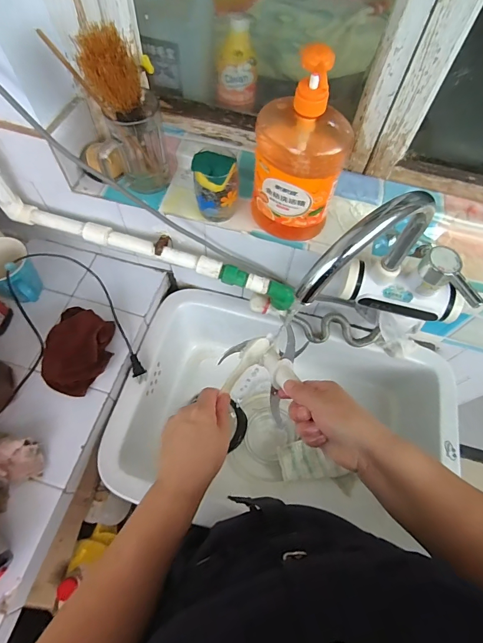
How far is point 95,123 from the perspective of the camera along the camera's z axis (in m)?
0.59

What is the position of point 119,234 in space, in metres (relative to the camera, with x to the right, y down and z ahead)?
(-0.208, -0.152, 0.631)

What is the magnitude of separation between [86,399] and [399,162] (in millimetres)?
644

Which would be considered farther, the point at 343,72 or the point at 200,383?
the point at 200,383

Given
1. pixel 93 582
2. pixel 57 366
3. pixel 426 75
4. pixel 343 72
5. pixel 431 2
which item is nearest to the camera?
pixel 93 582

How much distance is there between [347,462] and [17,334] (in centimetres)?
62.3

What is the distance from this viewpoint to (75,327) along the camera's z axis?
629mm

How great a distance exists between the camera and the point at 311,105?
15.27 inches

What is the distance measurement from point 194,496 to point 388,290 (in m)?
0.36

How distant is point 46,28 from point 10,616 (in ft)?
2.56

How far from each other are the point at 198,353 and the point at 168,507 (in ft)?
1.83

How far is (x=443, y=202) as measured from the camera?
57.0 centimetres

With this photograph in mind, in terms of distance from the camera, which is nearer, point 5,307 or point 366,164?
point 366,164

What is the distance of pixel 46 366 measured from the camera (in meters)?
0.64

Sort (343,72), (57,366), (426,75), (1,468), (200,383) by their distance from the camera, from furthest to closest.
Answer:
(200,383), (343,72), (57,366), (1,468), (426,75)

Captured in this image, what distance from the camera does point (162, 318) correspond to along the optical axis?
74.8cm

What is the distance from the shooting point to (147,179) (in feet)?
1.92

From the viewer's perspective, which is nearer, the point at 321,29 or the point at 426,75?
the point at 426,75

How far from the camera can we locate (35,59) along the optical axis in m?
0.47

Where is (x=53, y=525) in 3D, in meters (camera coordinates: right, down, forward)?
(-0.278, 0.300, 0.586)

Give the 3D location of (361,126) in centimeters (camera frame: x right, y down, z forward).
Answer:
(18.1, -29.4, 52.9)

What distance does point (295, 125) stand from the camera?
1.393 feet

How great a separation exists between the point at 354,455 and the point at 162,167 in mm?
486
